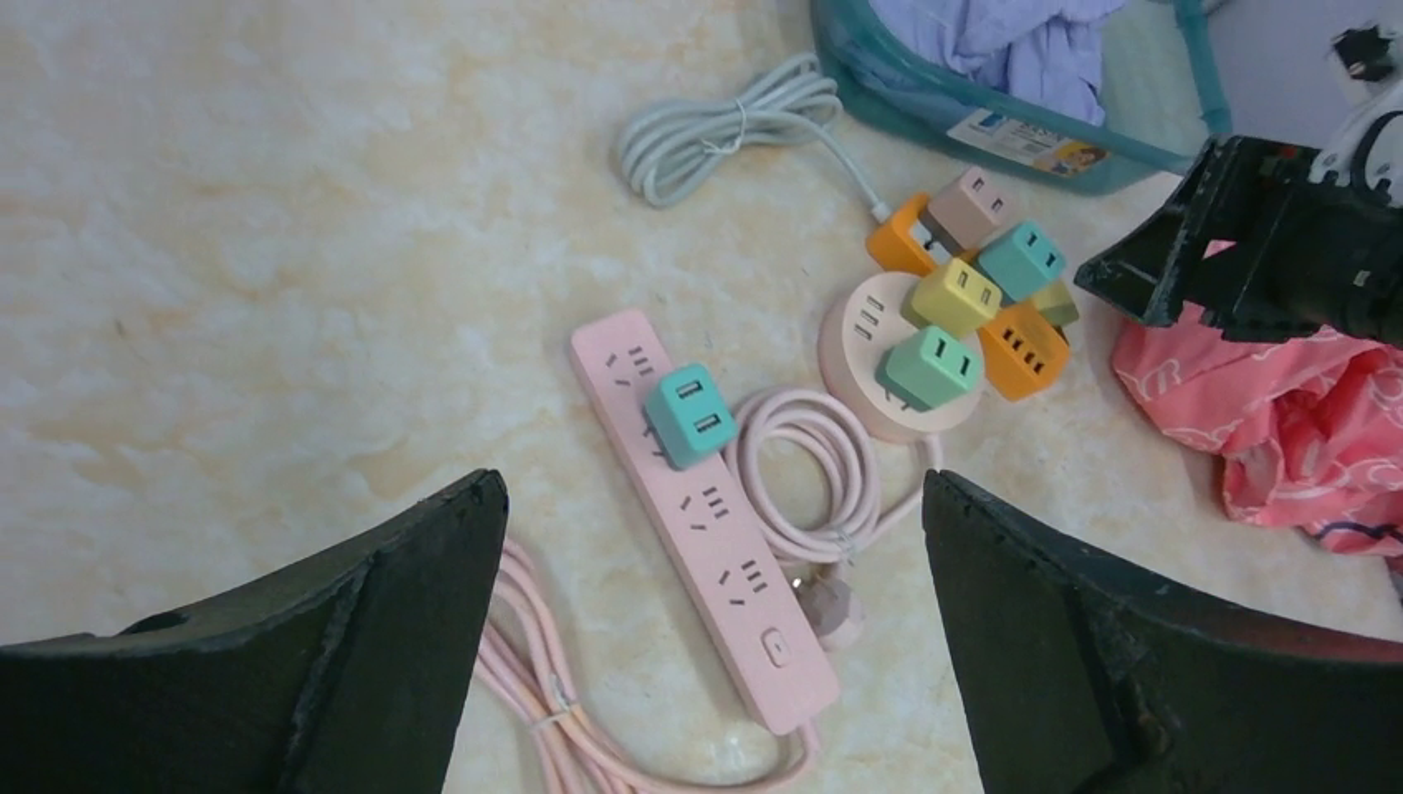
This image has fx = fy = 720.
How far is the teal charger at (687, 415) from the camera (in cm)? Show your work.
Actual size ~ 4.3 cm
Opposite edges: (667, 374), (708, 456)
Apparent size = sqrt((708 - 667)**2 + (456 - 374)**2) = 92 px
Distance = focal length * actual size / apparent size = 720 * 4.3 / 92 = 33.7 cm
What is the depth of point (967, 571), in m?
0.12
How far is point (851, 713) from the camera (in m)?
0.40
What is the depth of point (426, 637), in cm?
10.8
